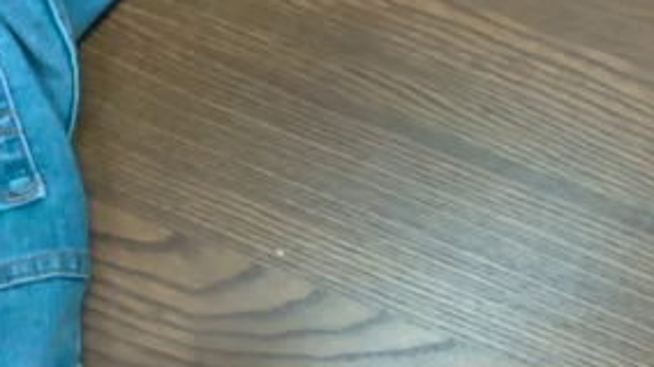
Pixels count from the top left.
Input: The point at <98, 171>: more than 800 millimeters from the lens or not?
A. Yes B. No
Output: B
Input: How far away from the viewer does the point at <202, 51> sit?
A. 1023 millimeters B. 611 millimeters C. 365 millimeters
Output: C
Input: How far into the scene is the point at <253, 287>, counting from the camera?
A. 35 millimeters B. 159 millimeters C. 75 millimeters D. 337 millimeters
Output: D
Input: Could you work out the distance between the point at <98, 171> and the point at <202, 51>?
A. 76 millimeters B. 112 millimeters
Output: A
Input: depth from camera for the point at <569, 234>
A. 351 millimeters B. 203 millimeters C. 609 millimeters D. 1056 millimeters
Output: A
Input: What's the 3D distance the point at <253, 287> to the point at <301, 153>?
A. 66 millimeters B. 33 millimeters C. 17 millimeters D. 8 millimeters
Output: A
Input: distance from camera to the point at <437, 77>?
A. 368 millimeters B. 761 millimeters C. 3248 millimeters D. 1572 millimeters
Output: A
